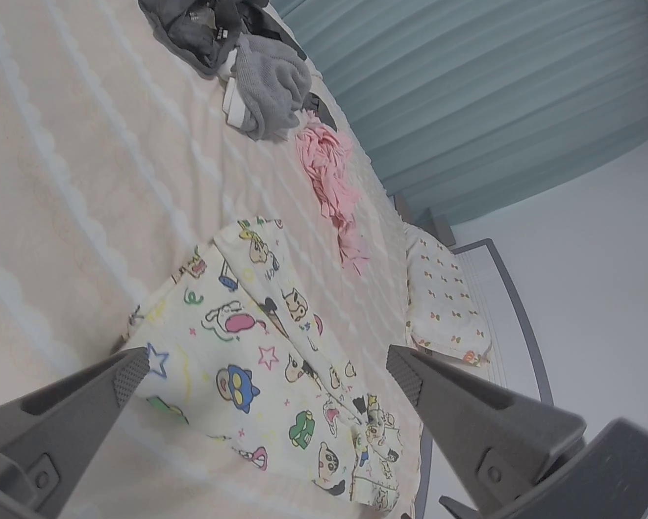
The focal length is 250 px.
Input: Taking 110 millimeters as the threshold, is pixel (x=120, y=237) beyond it from the camera?
Output: yes
Input: How far is pixel (x=461, y=56) away from pixel (x=401, y=315)? No need to be exact.
Output: Going straight from pixel (x=461, y=56) to pixel (x=401, y=315) covers 1363 millimeters.
Input: how much behind pixel (x=401, y=315) is pixel (x=461, y=56)
No need to be exact.
Output: The additional distance from the camera to pixel (x=461, y=56), beyond pixel (x=401, y=315), is 243 millimeters.
Input: the depth at pixel (x=403, y=97)? No need to be exact.
Output: Measured from the camera, pixel (x=403, y=97) is 1270 millimeters away.
Input: Distance from camera to pixel (x=79, y=96) minus distance to pixel (x=104, y=398): what is it? No need to be exact.
Output: Pixel (x=79, y=96) sits deeper in the scene than pixel (x=104, y=398), by 74 millimeters.
